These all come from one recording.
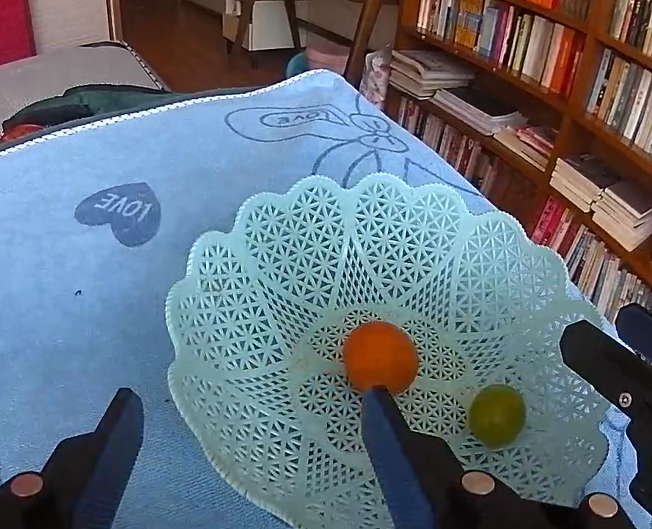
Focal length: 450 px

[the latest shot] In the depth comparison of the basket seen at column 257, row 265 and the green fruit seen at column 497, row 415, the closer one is the green fruit.
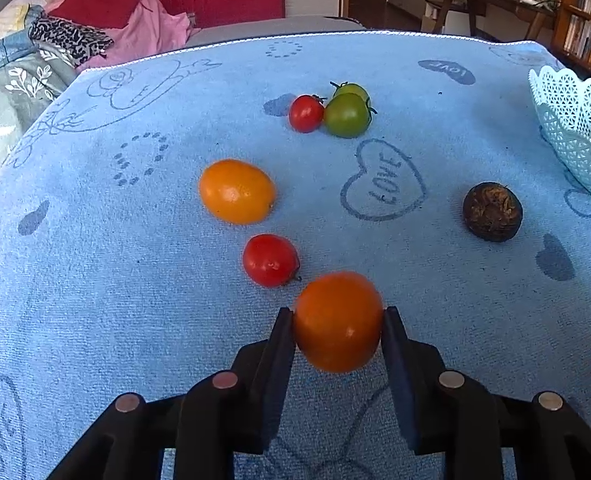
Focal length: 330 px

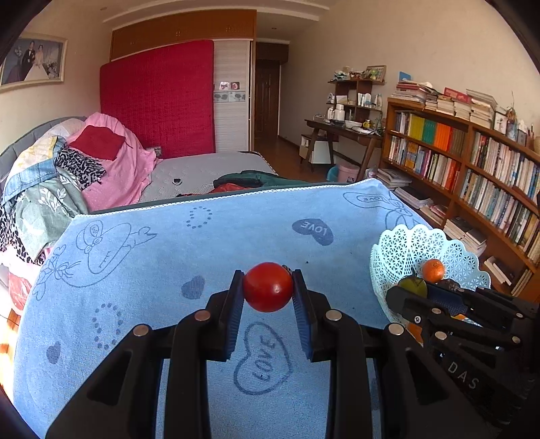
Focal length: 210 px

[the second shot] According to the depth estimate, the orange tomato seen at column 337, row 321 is 0.11 metres from the camera.
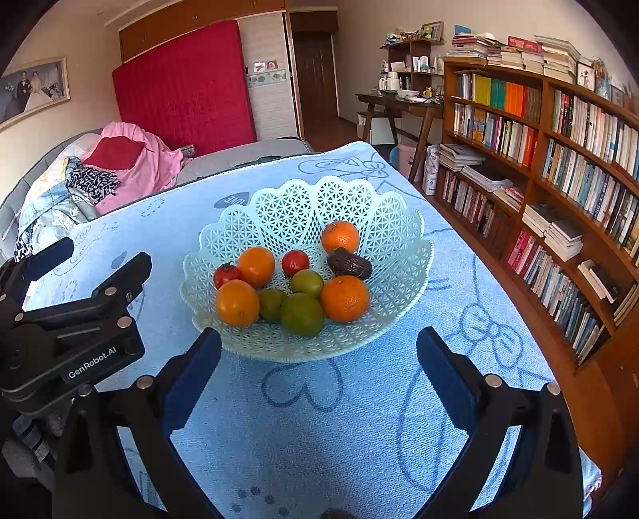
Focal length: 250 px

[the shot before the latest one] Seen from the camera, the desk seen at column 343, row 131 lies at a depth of 1.72 metres.
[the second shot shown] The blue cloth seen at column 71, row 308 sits 0.16 metres from the camera.
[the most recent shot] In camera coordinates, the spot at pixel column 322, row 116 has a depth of 4.62 metres.
